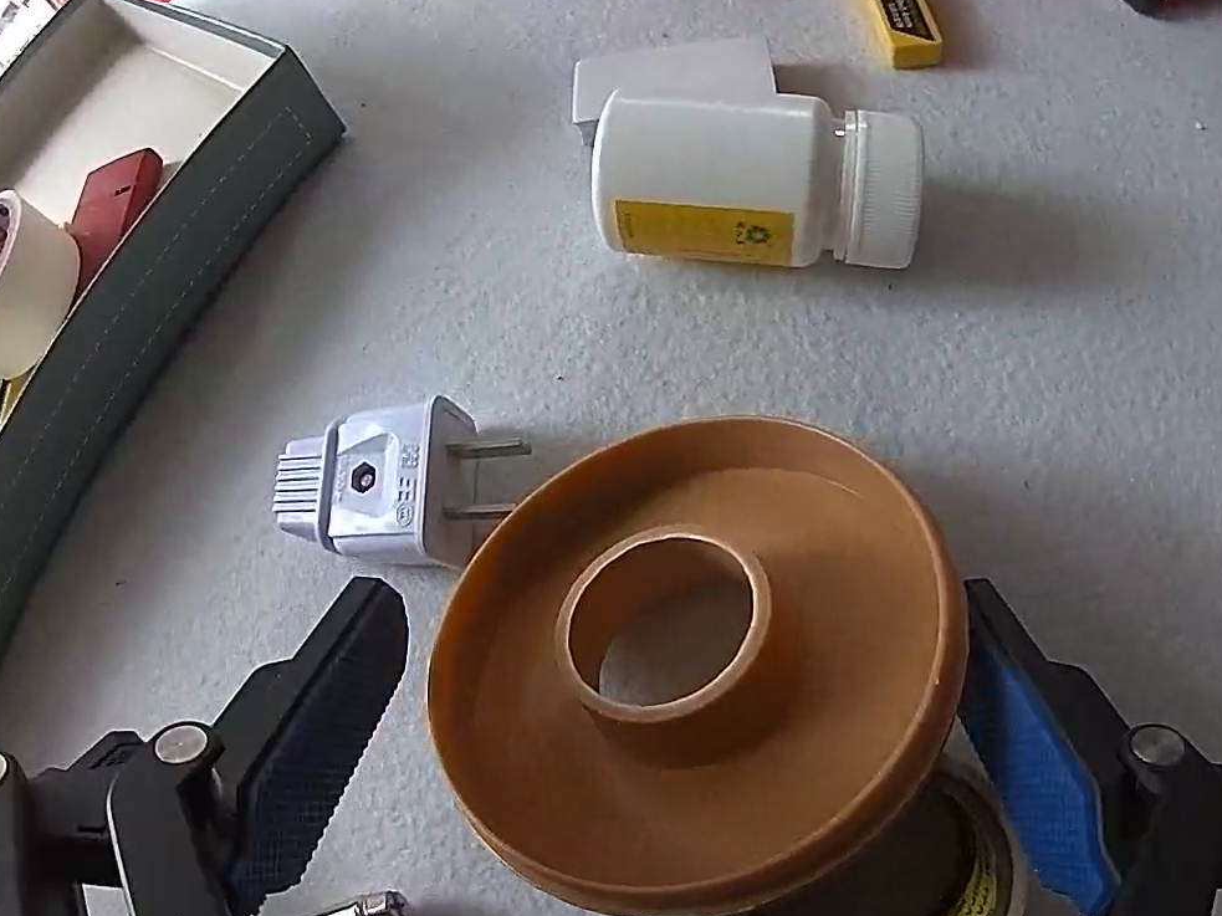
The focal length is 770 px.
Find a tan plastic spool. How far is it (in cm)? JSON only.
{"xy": [698, 648], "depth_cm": 12.3}
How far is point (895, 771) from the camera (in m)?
0.079
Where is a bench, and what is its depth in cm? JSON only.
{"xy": [1220, 399], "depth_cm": 13.4}
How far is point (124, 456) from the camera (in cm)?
17.4
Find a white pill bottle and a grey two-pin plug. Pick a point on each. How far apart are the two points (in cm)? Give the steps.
White pill bottle: at (748, 183), depth ≈ 13.6 cm
Grey two-pin plug: at (374, 486), depth ≈ 14.0 cm
Offset across the image ≈ 9.1 cm
Depth offset = 14.0 - 13.6 = 0.4 cm
Straight-line distance = √(offset across the image² + depth offset²) = √(9.1² + 0.4²) = 9.1 cm
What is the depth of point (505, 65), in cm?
20.4
